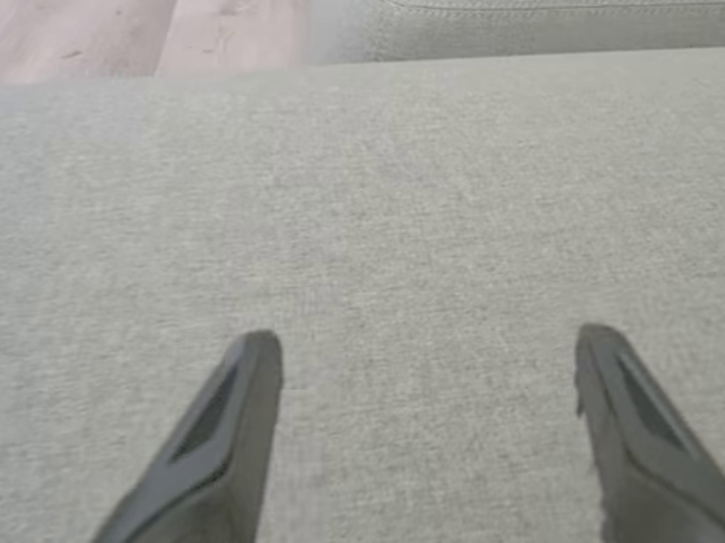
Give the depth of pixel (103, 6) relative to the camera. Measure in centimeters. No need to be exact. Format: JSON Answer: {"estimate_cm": 153}
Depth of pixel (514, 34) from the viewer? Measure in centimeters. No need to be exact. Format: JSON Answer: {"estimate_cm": 58}
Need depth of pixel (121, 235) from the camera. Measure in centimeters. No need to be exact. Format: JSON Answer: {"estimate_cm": 27}
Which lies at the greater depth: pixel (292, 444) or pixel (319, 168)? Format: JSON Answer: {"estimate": "pixel (319, 168)"}
